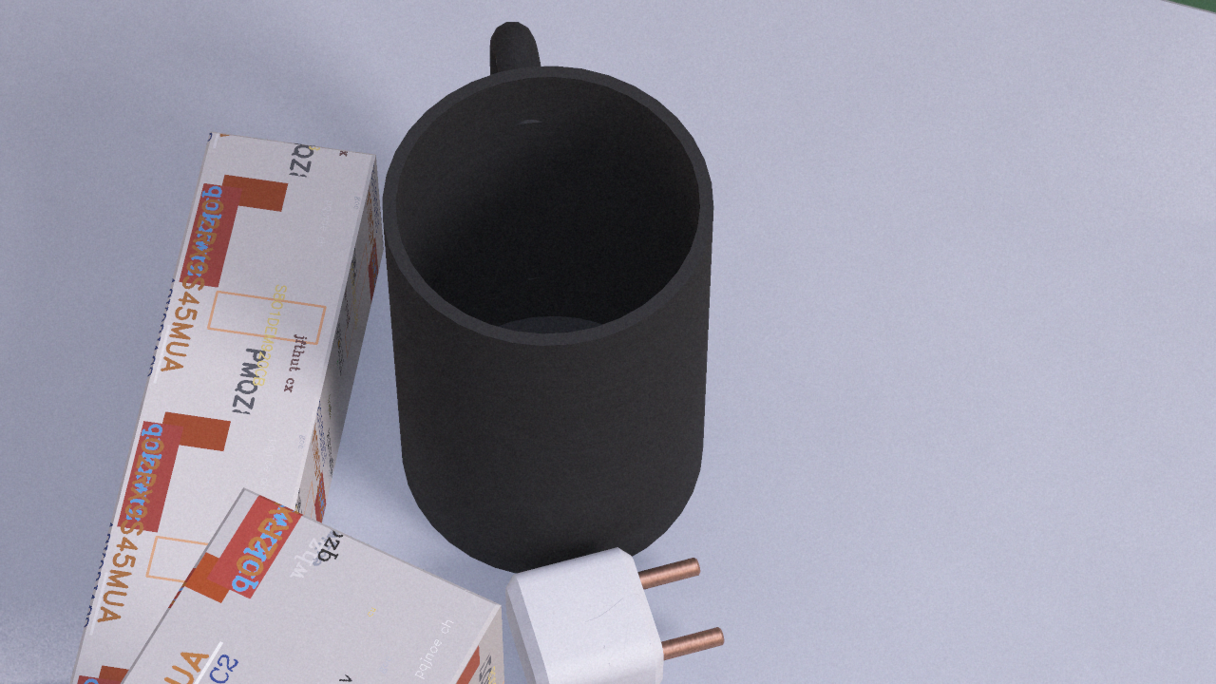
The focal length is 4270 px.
- Has the mug at (549, 252) got more than 20 inches of space between it and the camera? (Y/N)
- Y
- Has the plug at (596, 620) got more than 70 inches of space between it and the camera? (Y/N)
- N
- Has the surface at (459, 596) got more than 10 inches of space between it and the camera? (Y/N)
- Y
- Has the surface at (286, 408) got more than 20 inches of space between it and the camera? (Y/N)
- Y
- Has the surface at (713, 269) got more than 20 inches of space between it and the camera? (Y/N)
- Y
- Has the surface at (1063, 674) got more than 98 inches of space between it and the camera? (Y/N)
- N
- Distance of the surface at (1149, 66) from camera < 20 inches? (Y/N)
- N
- the depth at the surface at (283, 390)?
- roughly 38.8 inches
